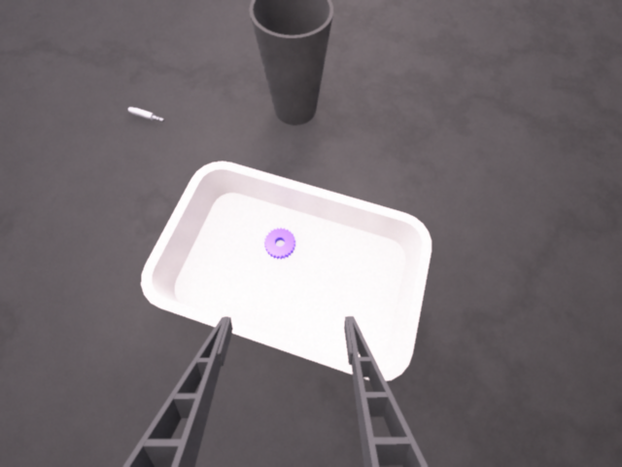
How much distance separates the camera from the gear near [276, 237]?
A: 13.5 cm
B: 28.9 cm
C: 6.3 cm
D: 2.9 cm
B
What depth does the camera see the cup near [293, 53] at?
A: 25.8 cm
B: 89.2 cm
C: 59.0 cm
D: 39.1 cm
A
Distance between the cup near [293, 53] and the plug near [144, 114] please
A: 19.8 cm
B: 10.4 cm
A
